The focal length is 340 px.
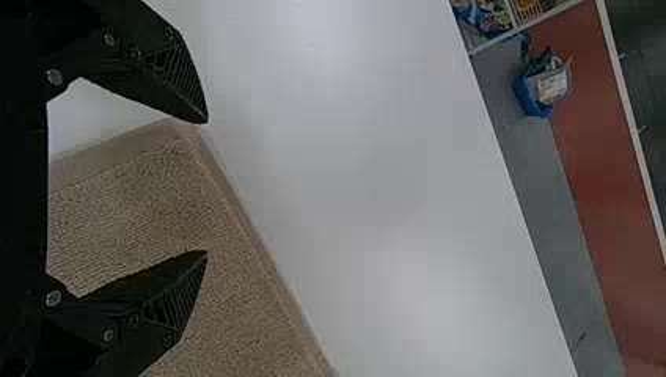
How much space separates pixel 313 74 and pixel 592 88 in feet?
7.963

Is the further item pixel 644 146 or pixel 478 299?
pixel 644 146

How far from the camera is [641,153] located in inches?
89.87

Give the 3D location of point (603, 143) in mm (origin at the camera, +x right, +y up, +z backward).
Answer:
(1648, 264, -2048)

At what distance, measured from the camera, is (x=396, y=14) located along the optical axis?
0.286m

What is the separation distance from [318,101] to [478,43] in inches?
54.20

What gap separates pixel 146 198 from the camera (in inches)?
7.63

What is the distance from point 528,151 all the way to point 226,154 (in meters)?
1.802

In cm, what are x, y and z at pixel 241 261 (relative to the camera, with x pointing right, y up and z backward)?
(-5.9, -4.8, -21.7)

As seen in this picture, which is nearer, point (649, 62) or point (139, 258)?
point (139, 258)

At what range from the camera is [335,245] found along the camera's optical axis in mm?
250

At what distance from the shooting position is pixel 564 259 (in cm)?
178.2

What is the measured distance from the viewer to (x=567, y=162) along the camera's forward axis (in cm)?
184.7

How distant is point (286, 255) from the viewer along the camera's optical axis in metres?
0.234

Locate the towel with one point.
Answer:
(228,283)

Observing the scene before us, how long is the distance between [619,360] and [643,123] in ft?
5.139

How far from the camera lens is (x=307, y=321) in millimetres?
238

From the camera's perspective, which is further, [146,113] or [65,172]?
[146,113]
